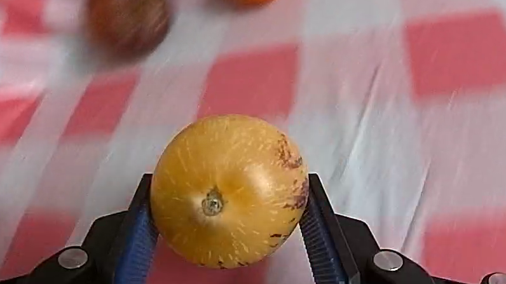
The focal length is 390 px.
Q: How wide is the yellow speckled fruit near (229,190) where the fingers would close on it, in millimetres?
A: I'd estimate 40 millimetres.
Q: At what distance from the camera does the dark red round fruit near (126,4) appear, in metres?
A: 0.251 metres, roughly.
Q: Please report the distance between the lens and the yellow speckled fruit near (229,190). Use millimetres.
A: I'd estimate 93 millimetres.
